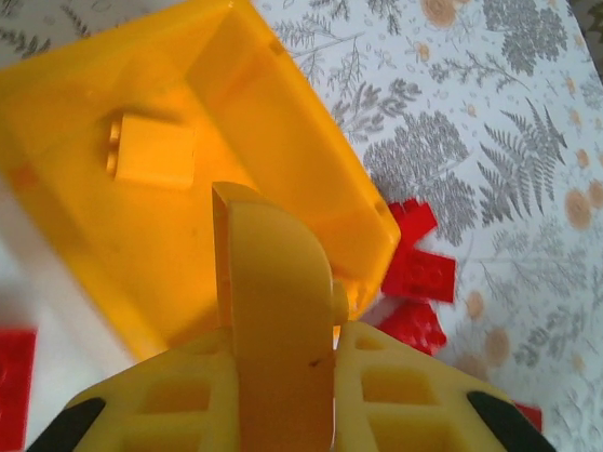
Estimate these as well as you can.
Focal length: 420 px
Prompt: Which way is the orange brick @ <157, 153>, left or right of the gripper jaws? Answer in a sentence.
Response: The lateral correction needed for the orange brick @ <157, 153> is to the left.

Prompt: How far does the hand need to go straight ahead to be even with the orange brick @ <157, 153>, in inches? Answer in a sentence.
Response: Moving straight along its axis, the tool tip reaches the level of the orange brick @ <157, 153> after 5.2 inches.

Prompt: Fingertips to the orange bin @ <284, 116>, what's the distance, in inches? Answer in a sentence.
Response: Distance from the claw tips to the orange bin @ <284, 116> is estimated at 5.1 inches.

